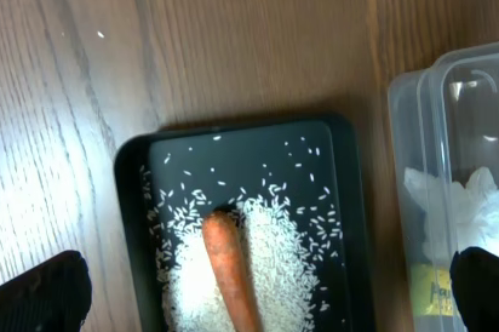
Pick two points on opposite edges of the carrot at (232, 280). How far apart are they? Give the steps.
Actual size ≈ 2.5 cm
Endpoints: (218, 285), (248, 276)
Apparent size = √((248 − 218)² + (285 − 276)²) = 31 px
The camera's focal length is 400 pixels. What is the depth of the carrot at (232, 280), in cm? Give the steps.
Distance = focal length × actual size / apparent size = 400 × 2.5 / 31 = 32.3 cm
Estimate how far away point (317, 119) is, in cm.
34.3
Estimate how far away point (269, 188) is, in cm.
34.4
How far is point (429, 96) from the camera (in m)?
0.288
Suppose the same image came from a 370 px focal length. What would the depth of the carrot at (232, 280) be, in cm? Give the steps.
Distance = focal length × actual size / apparent size = 370 × 2.5 / 31 = 29.8 cm
